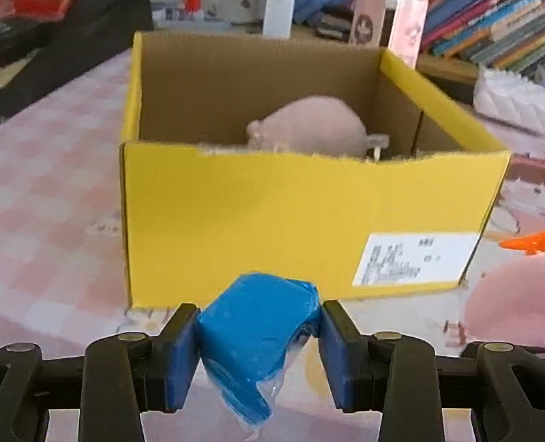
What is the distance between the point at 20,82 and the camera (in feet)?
1.817

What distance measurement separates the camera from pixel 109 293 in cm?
31.4

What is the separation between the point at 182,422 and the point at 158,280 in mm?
89

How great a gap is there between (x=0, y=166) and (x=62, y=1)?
1.402 ft

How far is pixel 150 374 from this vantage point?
0.096 m

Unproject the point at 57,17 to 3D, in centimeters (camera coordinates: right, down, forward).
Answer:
(-31.7, -29.7, 65.9)

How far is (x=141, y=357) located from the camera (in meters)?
0.099

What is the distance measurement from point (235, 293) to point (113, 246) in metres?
0.233

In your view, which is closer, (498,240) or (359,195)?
(359,195)

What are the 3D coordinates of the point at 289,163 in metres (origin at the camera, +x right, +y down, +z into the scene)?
(0.009, -0.030, 0.263)

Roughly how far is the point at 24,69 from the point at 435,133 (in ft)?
1.643

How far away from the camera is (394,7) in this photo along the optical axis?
1.616ft

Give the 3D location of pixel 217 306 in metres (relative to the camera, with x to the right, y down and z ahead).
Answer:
(-0.015, 0.024, 0.138)

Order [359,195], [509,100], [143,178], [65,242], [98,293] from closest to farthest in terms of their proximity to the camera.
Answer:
1. [143,178]
2. [359,195]
3. [98,293]
4. [65,242]
5. [509,100]

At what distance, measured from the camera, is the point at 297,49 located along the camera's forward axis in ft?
1.438

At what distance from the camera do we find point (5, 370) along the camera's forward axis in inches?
3.33

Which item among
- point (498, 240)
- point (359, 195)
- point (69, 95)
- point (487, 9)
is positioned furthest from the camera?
point (487, 9)

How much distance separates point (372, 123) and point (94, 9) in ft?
1.594

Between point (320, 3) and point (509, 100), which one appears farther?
point (320, 3)

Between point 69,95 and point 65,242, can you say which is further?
point 69,95

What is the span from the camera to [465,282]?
14.41 inches

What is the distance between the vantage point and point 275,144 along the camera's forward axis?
40.3 cm
